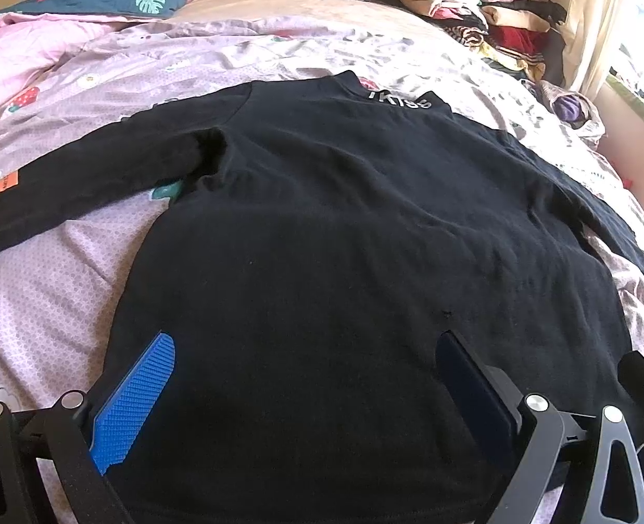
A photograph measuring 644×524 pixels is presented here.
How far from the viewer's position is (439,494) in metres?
0.132

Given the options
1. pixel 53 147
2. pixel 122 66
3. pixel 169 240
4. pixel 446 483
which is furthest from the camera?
pixel 122 66

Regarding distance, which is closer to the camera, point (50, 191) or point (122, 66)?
point (50, 191)

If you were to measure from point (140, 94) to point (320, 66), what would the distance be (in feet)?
0.907

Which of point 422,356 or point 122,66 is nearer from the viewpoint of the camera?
point 422,356

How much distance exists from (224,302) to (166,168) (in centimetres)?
12.9

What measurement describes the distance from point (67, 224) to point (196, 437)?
17.5cm

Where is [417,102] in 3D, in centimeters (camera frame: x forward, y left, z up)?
(38.9, -13.5, 21.5)

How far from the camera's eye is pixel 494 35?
1.215 m

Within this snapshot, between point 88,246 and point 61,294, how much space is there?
0.123ft

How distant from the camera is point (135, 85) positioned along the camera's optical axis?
32.5cm

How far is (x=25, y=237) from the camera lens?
0.550ft

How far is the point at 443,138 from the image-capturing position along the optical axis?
1.087 ft

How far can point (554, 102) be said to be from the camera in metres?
1.130

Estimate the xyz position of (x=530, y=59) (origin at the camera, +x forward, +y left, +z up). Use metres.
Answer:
(1.273, -1.228, 1.129)

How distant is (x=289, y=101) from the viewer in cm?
31.2

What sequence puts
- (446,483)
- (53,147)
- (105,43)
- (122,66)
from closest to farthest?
(446,483) → (53,147) → (122,66) → (105,43)

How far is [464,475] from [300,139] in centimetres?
28.6

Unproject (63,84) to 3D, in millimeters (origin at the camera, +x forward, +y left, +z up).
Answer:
(333, 417, 285)

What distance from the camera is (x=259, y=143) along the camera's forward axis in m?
0.261

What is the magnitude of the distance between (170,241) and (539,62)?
2.101 m

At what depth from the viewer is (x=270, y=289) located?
0.587 feet
